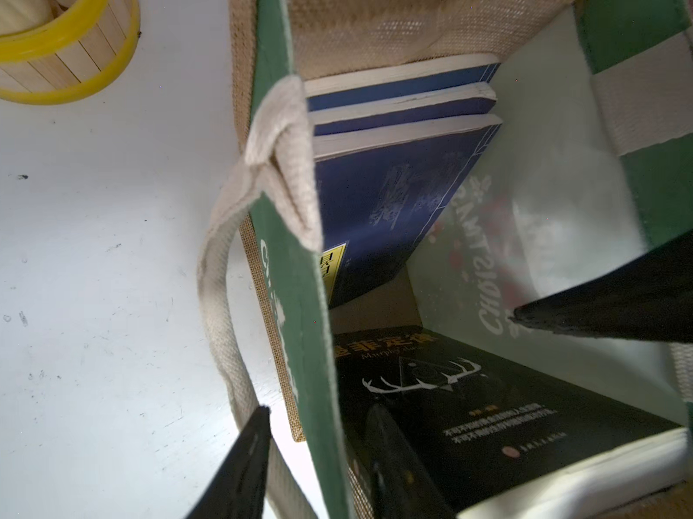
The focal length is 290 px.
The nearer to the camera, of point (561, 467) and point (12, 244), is point (561, 467).
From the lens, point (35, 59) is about 18.1 centimetres away.
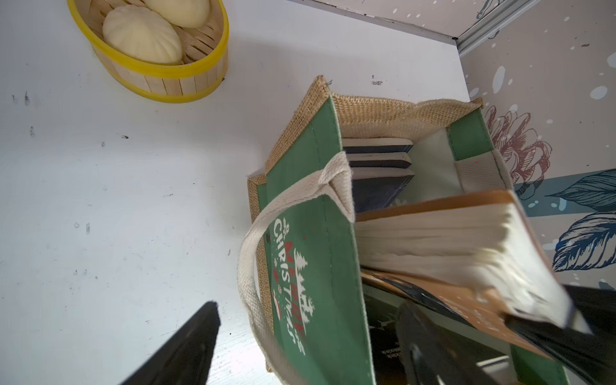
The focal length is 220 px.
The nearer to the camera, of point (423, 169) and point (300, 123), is point (300, 123).
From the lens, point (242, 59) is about 35.9 centimetres away.
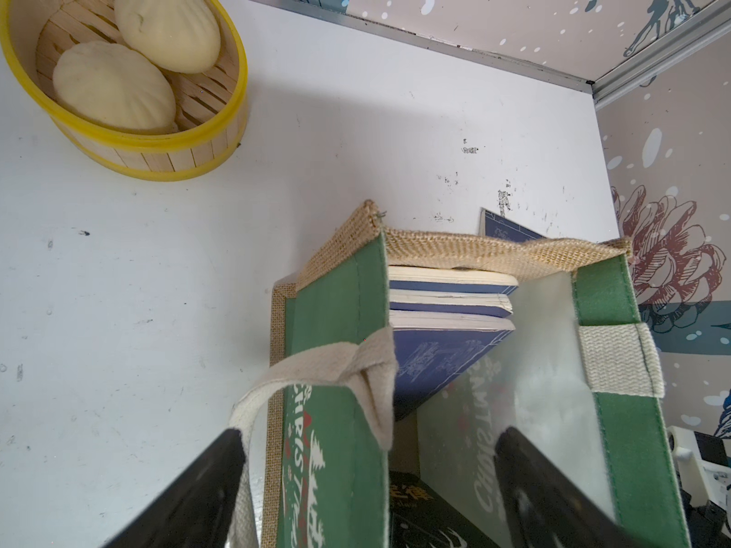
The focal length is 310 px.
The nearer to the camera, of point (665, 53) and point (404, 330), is point (404, 330).
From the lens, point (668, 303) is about 57.7 centimetres away.
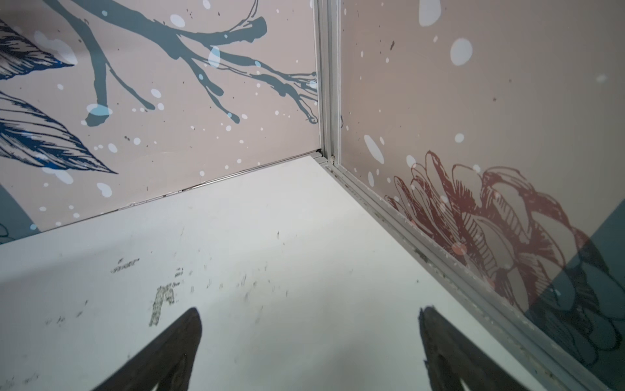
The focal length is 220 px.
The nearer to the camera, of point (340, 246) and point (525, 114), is point (525, 114).
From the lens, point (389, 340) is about 19.9 centimetres away.
